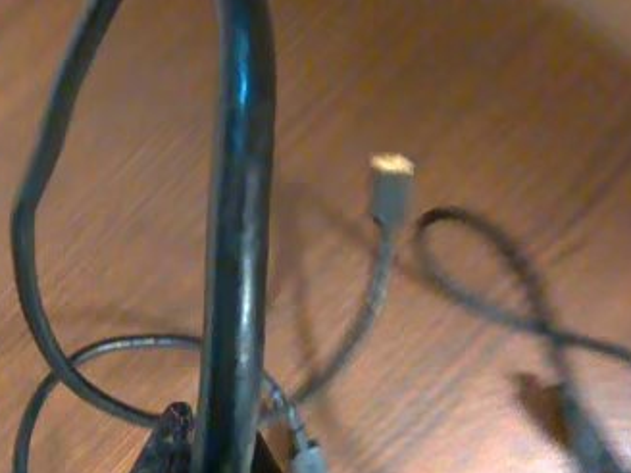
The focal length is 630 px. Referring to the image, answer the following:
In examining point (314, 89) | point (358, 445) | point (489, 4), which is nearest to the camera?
point (358, 445)

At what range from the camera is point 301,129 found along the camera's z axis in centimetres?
34.6

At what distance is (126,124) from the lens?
337mm

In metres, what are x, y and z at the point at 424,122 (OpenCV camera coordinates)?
(0.058, -0.063, 0.354)

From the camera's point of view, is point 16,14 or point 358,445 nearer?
point 358,445

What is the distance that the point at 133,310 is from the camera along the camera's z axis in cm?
31.3

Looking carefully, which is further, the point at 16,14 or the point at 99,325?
the point at 16,14

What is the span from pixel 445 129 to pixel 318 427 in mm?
172

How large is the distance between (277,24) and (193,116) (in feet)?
0.247

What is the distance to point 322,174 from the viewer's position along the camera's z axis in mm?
341

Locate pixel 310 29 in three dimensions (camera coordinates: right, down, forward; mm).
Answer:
(-4, -120, 363)

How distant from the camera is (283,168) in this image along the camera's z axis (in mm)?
340

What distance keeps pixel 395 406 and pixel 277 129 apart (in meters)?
0.156

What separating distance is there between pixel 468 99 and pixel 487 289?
0.106 meters

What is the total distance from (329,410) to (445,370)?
60 mm

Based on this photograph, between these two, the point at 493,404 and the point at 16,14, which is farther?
the point at 16,14

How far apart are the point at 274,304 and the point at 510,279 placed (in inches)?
4.74

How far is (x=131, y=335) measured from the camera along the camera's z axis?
0.309 metres

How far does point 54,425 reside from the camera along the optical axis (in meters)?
0.295

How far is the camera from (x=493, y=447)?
315 mm

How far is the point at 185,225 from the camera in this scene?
12.85 inches

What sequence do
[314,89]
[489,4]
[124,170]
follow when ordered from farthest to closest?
[489,4] > [314,89] > [124,170]

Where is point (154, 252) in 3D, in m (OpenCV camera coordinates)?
(-0.085, 0.009, 0.321)
